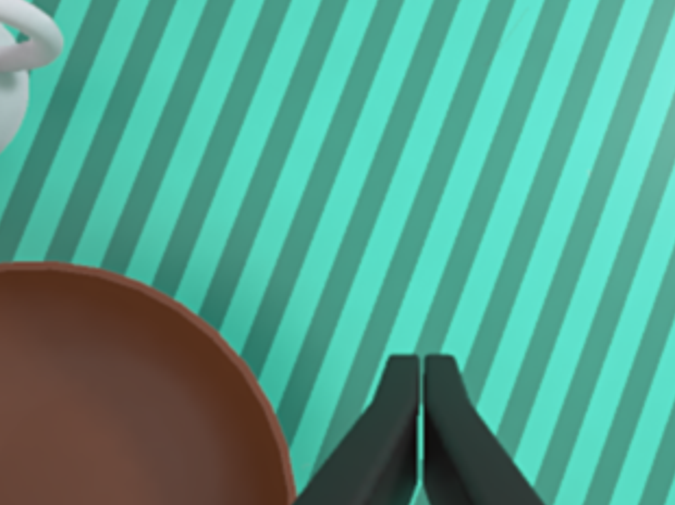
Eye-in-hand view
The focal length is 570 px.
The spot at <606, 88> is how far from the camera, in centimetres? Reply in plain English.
The camera is separated from the spot at <606, 88> by 24.0 cm.
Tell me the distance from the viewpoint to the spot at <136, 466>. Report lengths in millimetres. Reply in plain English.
The camera is separated from the spot at <136, 466> by 253 mm.
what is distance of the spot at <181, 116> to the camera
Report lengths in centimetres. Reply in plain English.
In camera coordinates, the spot at <181, 116> has a depth of 26.1 cm.
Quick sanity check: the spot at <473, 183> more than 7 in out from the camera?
yep
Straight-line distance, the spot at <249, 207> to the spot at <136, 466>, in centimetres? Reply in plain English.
The spot at <249, 207> and the spot at <136, 466> sit about 11.8 cm from each other.
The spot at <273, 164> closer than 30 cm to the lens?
yep
